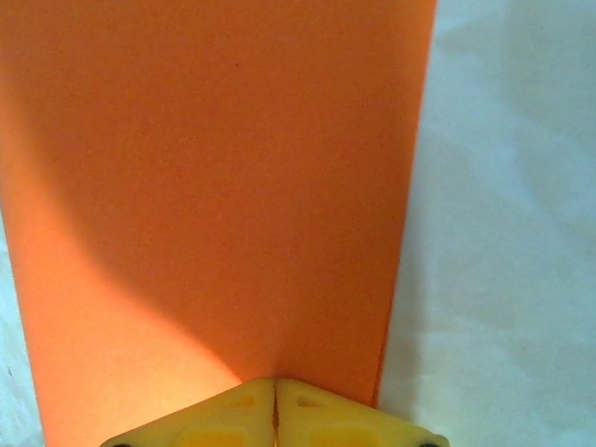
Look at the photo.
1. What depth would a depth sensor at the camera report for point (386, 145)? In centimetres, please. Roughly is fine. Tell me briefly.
About 6 centimeters.
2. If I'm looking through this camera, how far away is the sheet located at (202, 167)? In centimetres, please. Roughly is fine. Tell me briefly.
Roughly 9 centimeters.
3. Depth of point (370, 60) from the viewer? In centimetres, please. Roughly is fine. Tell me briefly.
6 centimeters or so.
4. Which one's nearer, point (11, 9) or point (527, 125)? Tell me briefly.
point (527, 125)
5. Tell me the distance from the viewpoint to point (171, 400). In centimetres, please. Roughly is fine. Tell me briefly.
Maybe 11 centimeters.
